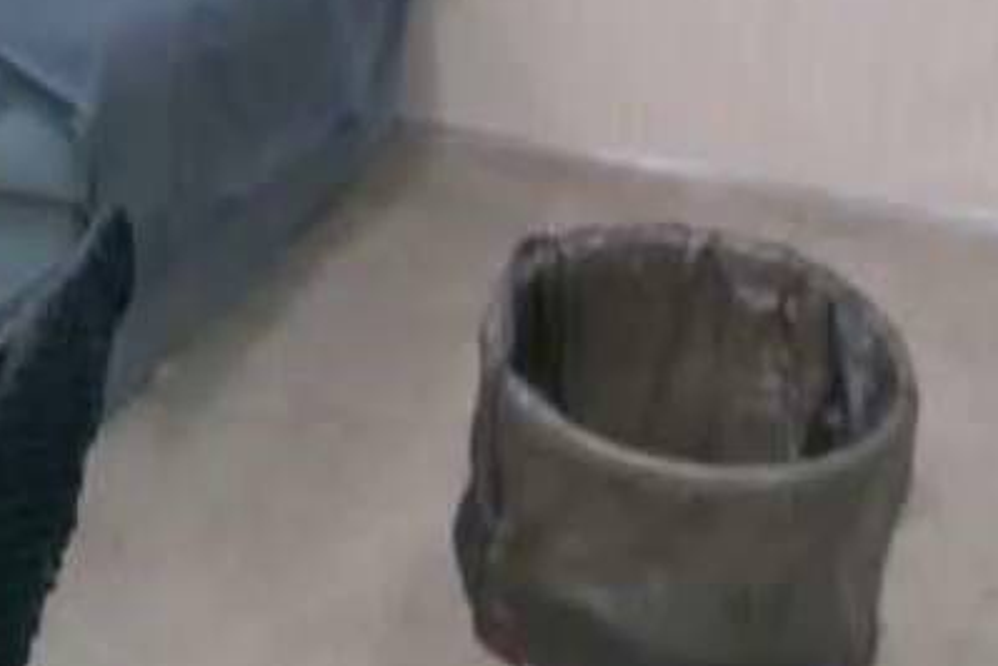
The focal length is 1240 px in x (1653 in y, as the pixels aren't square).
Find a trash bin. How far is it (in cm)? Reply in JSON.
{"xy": [699, 406], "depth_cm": 83.6}
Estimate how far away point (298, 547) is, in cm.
100.5
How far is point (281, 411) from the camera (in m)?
1.17
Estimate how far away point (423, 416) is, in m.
1.18
